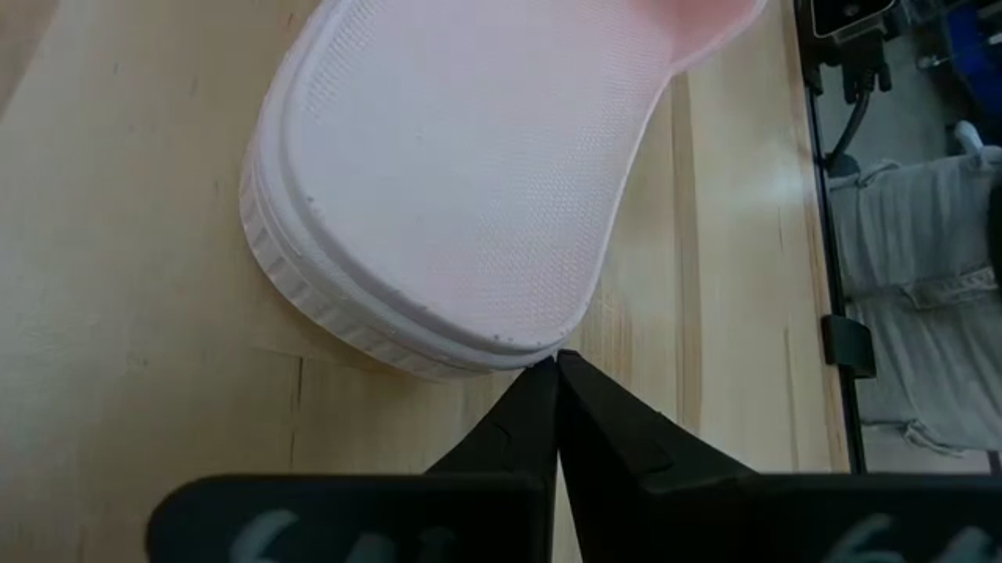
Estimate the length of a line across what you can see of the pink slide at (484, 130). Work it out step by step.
Real size ≈ 8.1 cm
Edges: (307, 27), (615, 206)
Apparent size = √((615 − 307)² + (206 − 27)²) = 356 px
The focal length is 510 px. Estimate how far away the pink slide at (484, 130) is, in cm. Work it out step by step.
Depth = focal length × real size ÷ apparent size = 510 × 8.1 ÷ 356 = 11.6 cm
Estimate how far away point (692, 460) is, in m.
0.061
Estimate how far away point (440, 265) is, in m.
0.095
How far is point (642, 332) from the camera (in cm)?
17.4
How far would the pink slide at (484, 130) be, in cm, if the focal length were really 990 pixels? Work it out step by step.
Depth = focal length × real size ÷ apparent size = 990 × 8.1 ÷ 356 = 22.5 cm
